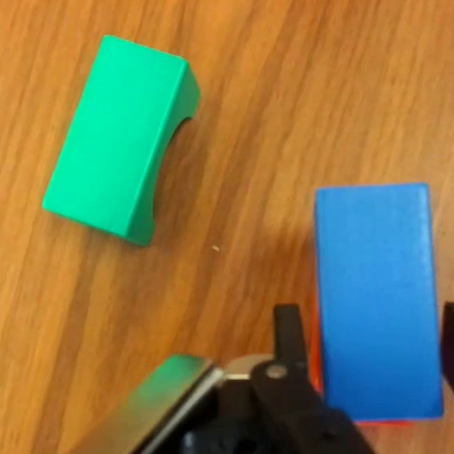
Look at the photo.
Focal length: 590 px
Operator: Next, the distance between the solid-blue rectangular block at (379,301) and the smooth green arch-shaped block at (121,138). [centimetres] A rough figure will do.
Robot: 10 cm
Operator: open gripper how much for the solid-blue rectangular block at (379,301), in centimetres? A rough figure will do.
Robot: 3 cm
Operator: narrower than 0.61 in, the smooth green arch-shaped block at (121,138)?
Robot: no
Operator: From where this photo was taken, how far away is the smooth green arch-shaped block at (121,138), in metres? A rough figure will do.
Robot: 0.19 m
